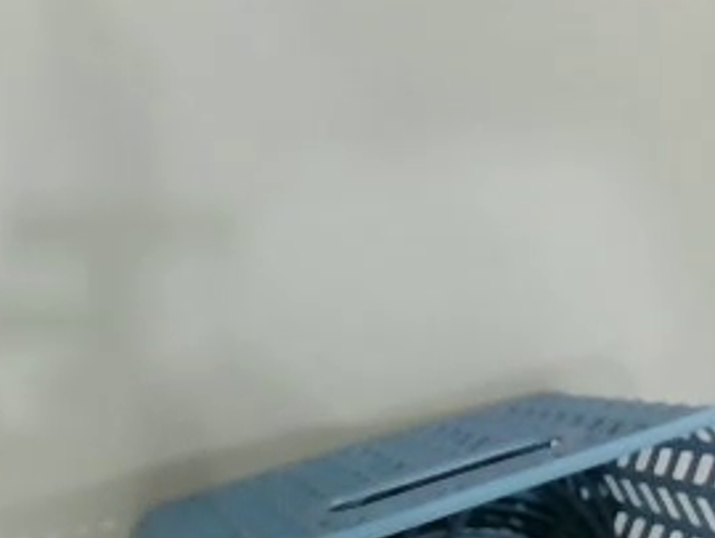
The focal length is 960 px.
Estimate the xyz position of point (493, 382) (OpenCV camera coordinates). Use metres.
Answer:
(0.058, 0.047, 0.400)

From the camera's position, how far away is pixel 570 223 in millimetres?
413

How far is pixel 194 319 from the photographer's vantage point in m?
0.361

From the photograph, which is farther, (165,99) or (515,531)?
(515,531)

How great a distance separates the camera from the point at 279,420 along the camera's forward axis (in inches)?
14.57

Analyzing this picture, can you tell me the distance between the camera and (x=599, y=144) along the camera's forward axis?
1.374 feet

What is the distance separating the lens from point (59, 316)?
1.129ft

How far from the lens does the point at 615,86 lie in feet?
1.385

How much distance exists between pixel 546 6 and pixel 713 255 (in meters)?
0.138

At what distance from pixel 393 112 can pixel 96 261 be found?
13.2 cm

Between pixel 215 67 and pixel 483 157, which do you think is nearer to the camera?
pixel 215 67

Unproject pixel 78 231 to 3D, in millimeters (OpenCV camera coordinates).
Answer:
(-102, -15, 347)

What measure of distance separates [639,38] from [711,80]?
4.4 cm

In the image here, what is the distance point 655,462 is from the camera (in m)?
0.370

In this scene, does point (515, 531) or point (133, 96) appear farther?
point (515, 531)

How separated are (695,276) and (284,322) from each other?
7.78 inches

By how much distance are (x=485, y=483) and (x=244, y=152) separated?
0.164m

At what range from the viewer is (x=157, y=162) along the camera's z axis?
35.7 centimetres

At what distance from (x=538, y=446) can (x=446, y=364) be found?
8.5cm

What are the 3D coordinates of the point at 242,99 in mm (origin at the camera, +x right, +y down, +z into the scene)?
(-43, -66, 368)

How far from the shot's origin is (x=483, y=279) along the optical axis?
15.71 inches
